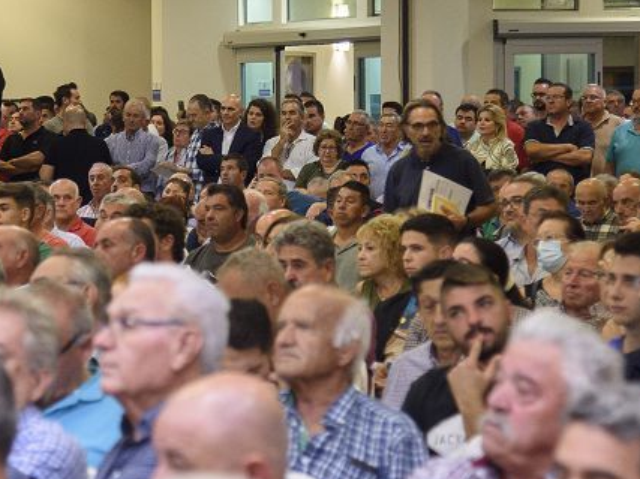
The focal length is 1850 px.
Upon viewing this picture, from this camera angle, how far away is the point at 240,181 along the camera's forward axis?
12825 millimetres

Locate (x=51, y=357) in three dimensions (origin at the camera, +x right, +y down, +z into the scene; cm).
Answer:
(-65, 29, 450)

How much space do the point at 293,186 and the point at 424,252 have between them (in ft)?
20.0

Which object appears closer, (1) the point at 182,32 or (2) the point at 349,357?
(2) the point at 349,357

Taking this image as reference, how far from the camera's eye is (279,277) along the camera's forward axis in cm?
647

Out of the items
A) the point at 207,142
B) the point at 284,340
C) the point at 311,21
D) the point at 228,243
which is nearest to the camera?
the point at 284,340

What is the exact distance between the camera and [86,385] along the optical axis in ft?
16.5

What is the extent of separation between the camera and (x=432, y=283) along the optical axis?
619 centimetres

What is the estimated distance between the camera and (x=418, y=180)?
10979 mm

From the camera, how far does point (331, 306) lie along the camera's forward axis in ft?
15.2

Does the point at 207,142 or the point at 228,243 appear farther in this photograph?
the point at 207,142

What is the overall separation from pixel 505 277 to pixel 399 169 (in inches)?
171

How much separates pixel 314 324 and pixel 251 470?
149 centimetres

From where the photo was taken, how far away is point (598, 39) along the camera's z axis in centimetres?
1968

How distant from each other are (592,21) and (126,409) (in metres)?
15.9

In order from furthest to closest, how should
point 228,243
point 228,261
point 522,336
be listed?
point 228,243 → point 228,261 → point 522,336

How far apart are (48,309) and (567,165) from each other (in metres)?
9.16

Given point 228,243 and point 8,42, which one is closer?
point 228,243

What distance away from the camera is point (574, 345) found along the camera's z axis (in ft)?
11.8

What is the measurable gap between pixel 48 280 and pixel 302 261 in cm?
188

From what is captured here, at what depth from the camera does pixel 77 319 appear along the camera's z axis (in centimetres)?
522

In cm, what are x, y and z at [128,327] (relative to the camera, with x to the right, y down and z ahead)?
(-43, 20, 410)

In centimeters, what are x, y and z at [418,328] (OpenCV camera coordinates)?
(36, 33, 693)
